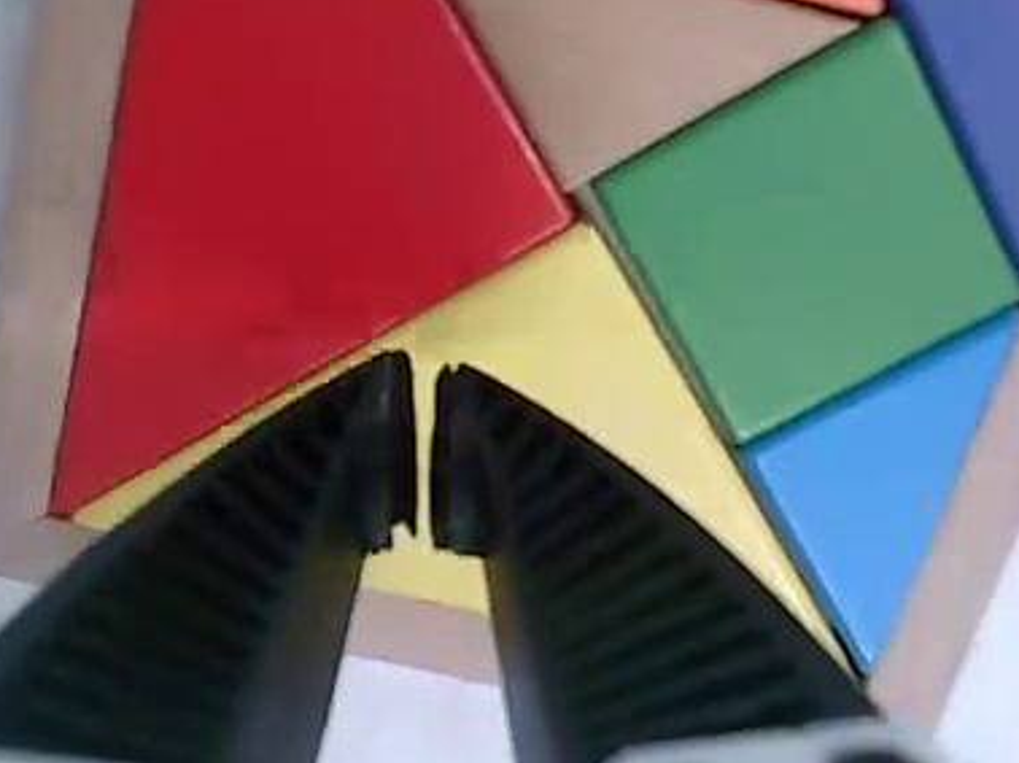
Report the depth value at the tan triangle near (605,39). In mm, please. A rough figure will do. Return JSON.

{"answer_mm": 124}

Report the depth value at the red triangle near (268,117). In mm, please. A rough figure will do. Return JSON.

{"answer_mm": 127}

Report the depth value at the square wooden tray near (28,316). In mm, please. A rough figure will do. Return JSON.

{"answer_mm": 134}

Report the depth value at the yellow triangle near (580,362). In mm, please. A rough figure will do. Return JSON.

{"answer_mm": 135}

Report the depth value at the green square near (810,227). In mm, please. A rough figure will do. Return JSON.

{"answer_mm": 128}

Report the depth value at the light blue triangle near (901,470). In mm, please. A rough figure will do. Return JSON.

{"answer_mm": 137}

